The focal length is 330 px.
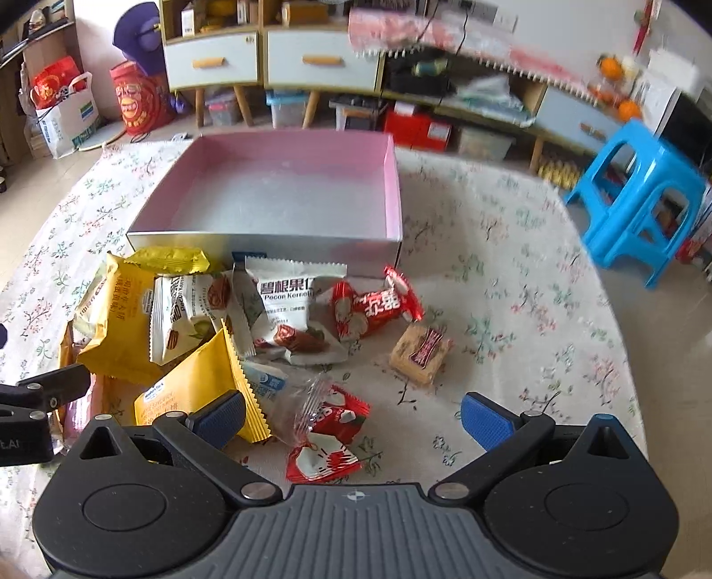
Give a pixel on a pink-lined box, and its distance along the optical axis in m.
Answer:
(392, 178), 0.322 m

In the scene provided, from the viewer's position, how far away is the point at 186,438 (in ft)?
0.238

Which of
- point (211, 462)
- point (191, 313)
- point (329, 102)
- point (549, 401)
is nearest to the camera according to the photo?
point (211, 462)

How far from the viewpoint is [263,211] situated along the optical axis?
0.326m

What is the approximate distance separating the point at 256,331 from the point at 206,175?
0.841 ft

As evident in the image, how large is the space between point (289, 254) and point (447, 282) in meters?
0.144

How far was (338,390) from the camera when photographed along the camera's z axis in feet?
0.675

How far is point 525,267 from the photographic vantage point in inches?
12.72

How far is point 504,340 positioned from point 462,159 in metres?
0.985

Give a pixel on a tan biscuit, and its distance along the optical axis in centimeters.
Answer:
(421, 354), 22.9 centimeters

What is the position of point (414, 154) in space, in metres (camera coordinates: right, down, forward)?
(0.080, -0.227, 0.425)

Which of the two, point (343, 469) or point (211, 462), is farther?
point (343, 469)

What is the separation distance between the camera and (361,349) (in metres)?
0.250

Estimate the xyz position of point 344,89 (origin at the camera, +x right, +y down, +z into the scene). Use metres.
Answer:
(-0.044, -0.724, 0.886)

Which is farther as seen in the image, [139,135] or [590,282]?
[139,135]

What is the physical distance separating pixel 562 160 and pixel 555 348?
1.221 meters

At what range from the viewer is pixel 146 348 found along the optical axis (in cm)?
20.8

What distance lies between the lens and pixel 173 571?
1.27 inches

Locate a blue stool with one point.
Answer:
[641,196]

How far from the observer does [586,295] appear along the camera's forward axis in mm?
313
